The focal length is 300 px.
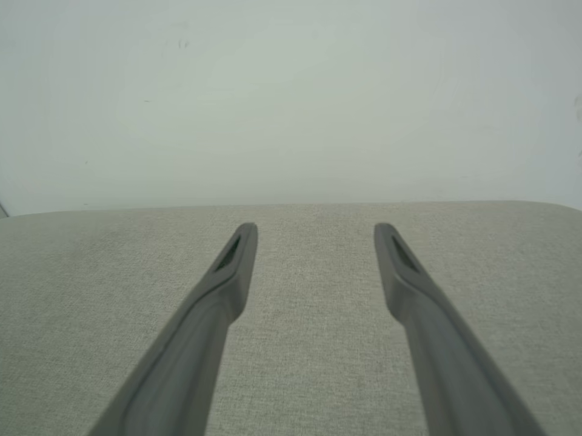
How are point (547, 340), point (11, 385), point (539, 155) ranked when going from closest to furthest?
point (547, 340)
point (11, 385)
point (539, 155)

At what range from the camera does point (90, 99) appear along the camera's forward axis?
614 mm

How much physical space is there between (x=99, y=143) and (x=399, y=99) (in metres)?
0.633

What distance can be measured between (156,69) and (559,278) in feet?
2.262

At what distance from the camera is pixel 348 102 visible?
0.533 metres

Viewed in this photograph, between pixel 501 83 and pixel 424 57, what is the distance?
0.145 metres

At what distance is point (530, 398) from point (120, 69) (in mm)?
747

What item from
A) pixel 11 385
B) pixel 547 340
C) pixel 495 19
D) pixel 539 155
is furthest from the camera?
pixel 539 155

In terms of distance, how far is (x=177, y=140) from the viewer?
0.626 metres

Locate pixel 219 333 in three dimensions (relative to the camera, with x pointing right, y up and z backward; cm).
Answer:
(-1.8, -2.9, -7.6)

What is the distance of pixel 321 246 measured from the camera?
36.0 cm

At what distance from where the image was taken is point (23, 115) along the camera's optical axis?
65.9 cm

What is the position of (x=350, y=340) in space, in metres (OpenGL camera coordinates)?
(0.050, -0.102, -0.244)

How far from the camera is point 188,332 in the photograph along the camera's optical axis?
0.070m

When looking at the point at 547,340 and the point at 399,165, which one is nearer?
the point at 547,340

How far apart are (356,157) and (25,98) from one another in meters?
0.711

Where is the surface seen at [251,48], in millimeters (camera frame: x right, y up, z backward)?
(-68, 298, -515)

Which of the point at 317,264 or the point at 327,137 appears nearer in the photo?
the point at 317,264

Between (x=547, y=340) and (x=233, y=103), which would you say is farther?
(x=233, y=103)

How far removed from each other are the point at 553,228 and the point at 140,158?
0.749 meters

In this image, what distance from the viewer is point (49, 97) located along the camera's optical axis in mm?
627

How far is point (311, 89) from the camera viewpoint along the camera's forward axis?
53.2 centimetres

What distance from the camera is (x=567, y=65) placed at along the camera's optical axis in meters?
0.444
